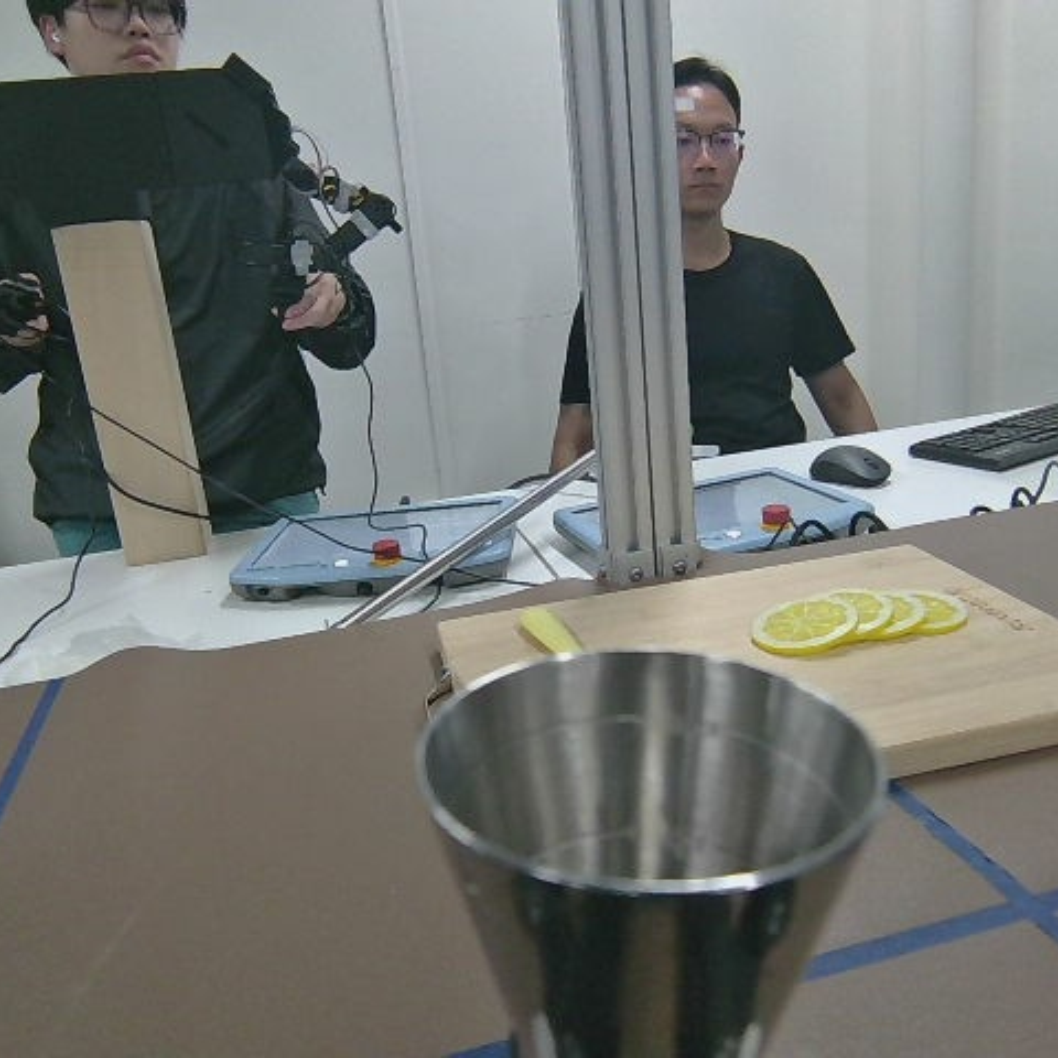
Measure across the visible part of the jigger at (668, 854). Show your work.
True size ≈ 4.7 cm
Edge pixels: (448, 854), (851, 854)
Size in pixels = 851 - 448 = 403 px
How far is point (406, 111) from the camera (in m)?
2.401
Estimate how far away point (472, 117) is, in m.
2.443
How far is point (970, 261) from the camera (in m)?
2.576
